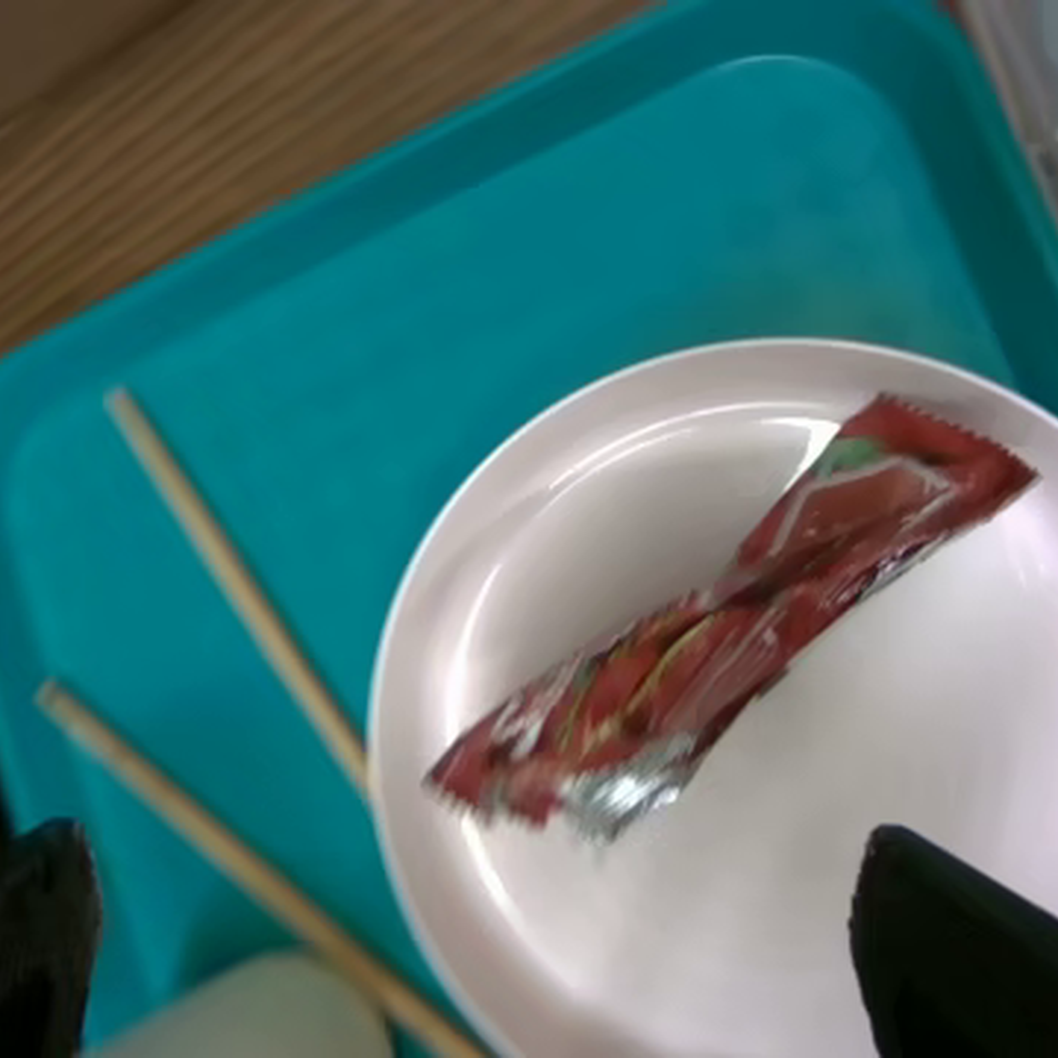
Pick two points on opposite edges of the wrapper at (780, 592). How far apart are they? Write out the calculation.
Real size ≈ 12.9 cm
Edges: (507, 816), (974, 435)
Size in the image = sqrt((974 - 507)^2 + (816 - 435)^2) = 603 px
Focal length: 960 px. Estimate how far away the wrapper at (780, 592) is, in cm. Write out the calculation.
Distance = focal length * real size / size in the image = 960 * 12.9 / 603 = 20.5 cm
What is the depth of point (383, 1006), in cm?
25.5
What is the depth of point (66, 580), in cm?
28.9
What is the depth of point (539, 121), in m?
0.240
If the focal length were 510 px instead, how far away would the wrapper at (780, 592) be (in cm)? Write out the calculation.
Distance = focal length * real size / size in the image = 510 * 12.9 / 603 = 10.9 cm
